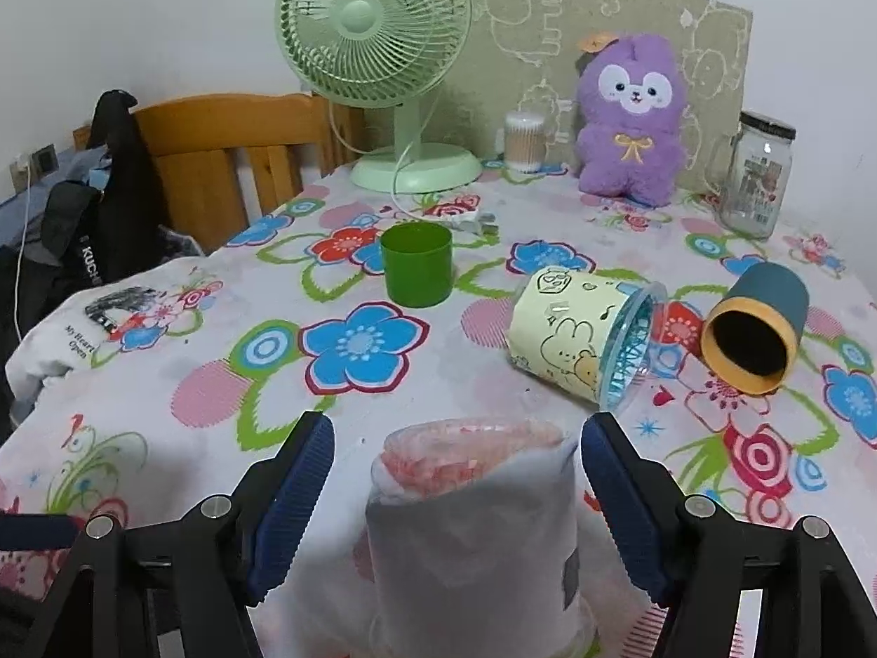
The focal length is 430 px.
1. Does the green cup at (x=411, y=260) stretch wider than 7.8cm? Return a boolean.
false
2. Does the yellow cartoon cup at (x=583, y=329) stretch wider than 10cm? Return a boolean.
false
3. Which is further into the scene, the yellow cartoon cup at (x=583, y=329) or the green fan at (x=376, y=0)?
the green fan
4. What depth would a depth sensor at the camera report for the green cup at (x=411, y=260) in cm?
around 29.1cm
